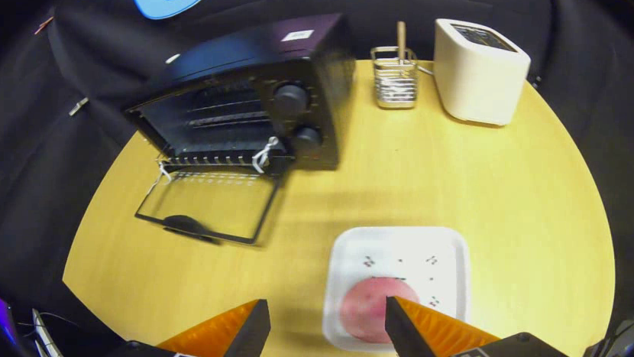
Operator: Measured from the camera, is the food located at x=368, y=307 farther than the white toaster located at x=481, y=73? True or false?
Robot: False.
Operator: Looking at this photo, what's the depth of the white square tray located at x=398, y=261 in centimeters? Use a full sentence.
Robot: As far as I can tell, the white square tray located at x=398, y=261 is 25 cm from the camera.
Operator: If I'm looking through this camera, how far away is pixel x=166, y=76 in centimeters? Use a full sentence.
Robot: Pixel x=166, y=76 lies at roughly 30 cm from the camera.
